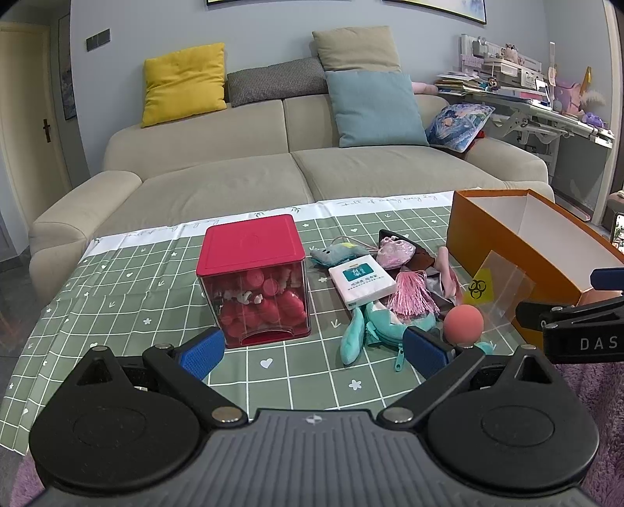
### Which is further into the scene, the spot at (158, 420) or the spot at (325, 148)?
Out of the spot at (158, 420) and the spot at (325, 148), the one further from the camera is the spot at (325, 148).

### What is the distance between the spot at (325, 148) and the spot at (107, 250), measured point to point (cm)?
The spot at (325, 148) and the spot at (107, 250) sit about 107.0 cm from each other.

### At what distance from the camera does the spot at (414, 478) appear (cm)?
The picture puts the spot at (414, 478) at a depth of 3.8 cm.

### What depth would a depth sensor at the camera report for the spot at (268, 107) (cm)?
The spot at (268, 107) appears at a camera distance of 126.8 cm.

